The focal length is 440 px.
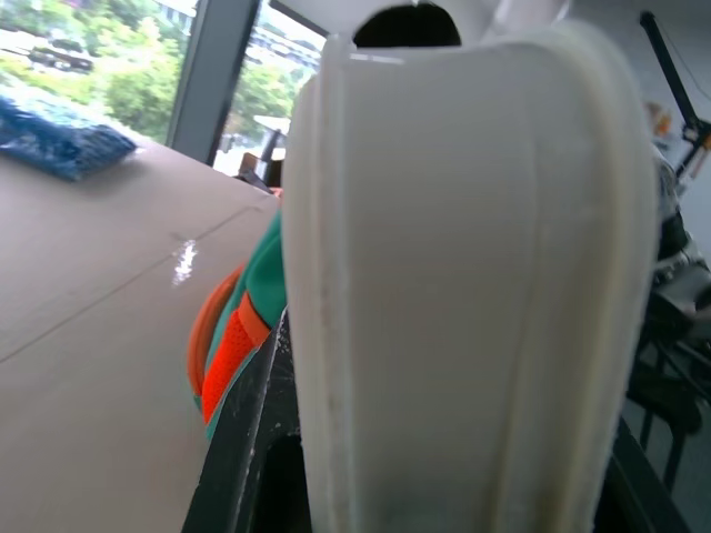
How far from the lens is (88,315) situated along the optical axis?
332mm

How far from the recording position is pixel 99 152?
52.9 cm

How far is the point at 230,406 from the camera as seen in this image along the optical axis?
6.5cm

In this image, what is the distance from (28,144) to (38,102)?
0.083 meters

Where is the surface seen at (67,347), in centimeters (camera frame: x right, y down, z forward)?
(-19.8, 5.4, 29.8)

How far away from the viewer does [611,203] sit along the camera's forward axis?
0.055 m

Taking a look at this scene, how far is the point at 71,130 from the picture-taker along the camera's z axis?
49.9 cm

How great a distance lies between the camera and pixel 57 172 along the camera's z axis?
48.8 cm

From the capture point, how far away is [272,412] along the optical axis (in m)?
0.062

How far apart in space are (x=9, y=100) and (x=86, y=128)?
79mm

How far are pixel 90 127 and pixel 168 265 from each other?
0.801ft

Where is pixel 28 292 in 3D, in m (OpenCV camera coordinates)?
(-0.247, 0.019, 0.327)

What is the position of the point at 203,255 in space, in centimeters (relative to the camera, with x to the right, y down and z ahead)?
(-16.5, -1.3, 47.6)

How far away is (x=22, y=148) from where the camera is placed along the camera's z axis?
0.481 m

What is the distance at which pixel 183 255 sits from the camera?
46.1cm
